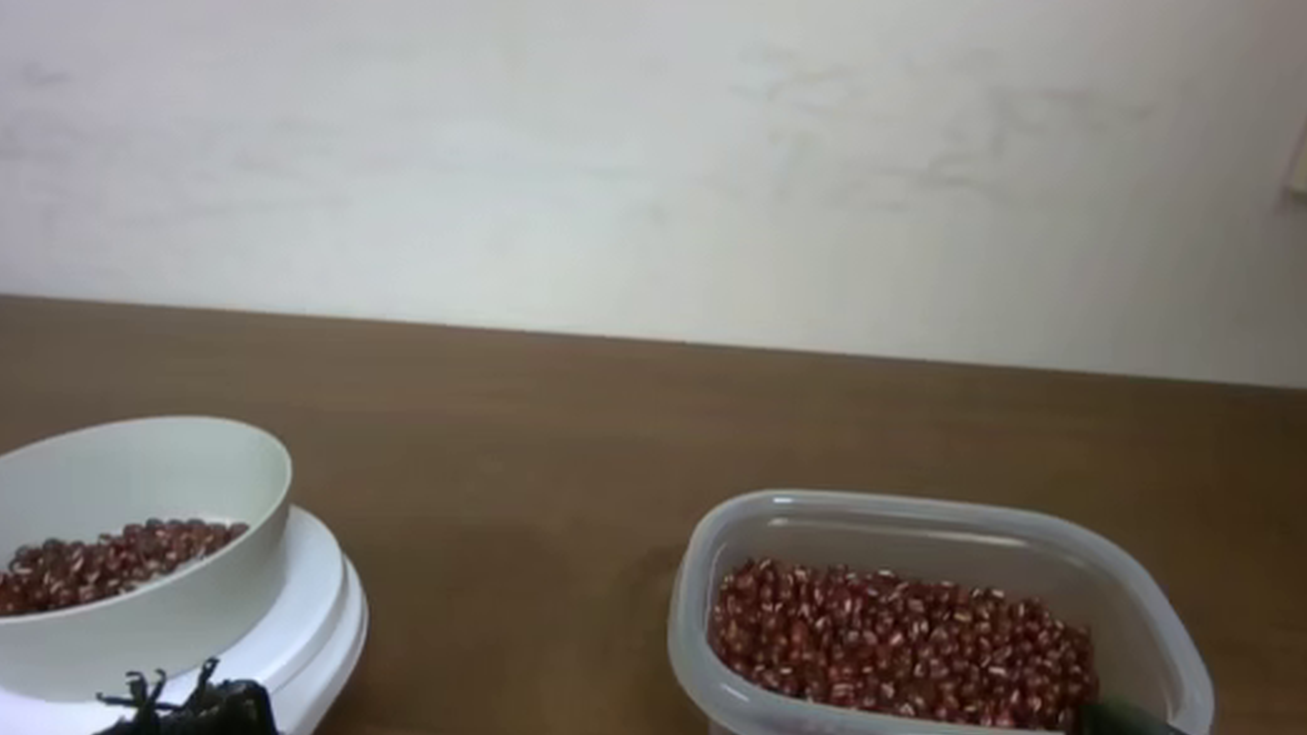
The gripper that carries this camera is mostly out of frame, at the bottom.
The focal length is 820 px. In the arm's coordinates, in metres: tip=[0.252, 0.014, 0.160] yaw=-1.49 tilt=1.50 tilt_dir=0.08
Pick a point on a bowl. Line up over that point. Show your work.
Bowl: at (99, 525)
Going straight down, the gripper lands: below the image
Offset right in the image ≈ -0.232 m
Offset up in the image ≈ 0.196 m
Image right, in the arm's axes = (cos(yaw), sin(yaw)) = (cos(-1.49), sin(-1.49)) = (0.081, -0.997)
Image up, in the arm's axes = (-sin(yaw), cos(yaw)) = (0.997, 0.081)
Move = offset right × image right + offset up × image up = -0.232 × (0.081, -0.997) + 0.196 × (0.997, 0.081) = (0.177, 0.247) m
Target = tip + move = (0.252, 0.014) + (0.177, 0.247) = (0.429, 0.261) m
Distance to move = √(0.177² + 0.247²) = 0.304 m
Lined up to begin with (within 0.02 m)? 0.304 ≥ 0.02, so no
